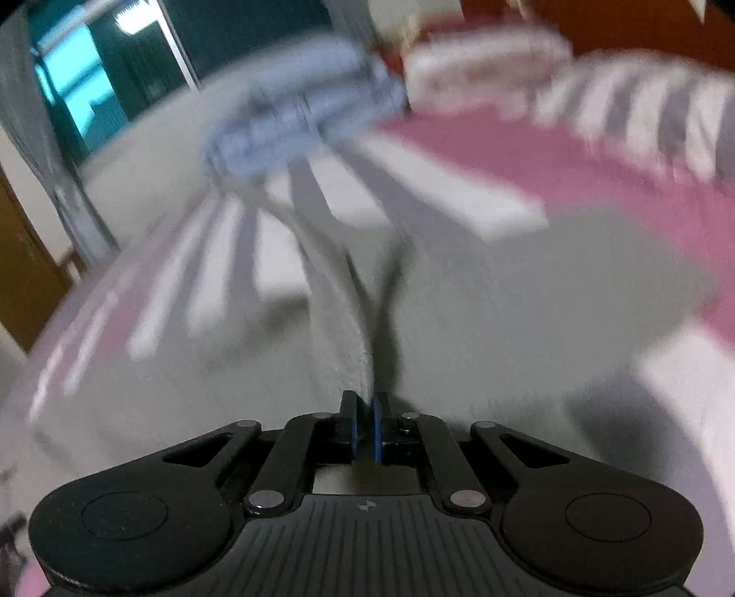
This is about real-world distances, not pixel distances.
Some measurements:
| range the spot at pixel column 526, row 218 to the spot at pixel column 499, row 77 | 671 millimeters |
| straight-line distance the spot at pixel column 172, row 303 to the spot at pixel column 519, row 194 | 427 millimeters |
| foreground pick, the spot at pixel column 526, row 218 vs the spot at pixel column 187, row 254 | the spot at pixel column 526, row 218 |
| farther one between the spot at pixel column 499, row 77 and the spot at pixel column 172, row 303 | the spot at pixel column 499, row 77 |
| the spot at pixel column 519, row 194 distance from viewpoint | 300 millimeters |
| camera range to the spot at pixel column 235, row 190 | 724 millimeters |
